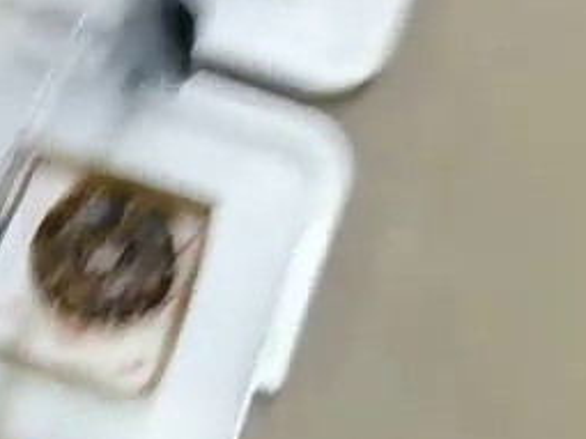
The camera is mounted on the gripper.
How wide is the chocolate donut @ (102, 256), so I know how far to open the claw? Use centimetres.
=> 8.9cm
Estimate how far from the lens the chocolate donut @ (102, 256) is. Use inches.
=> 19.3in
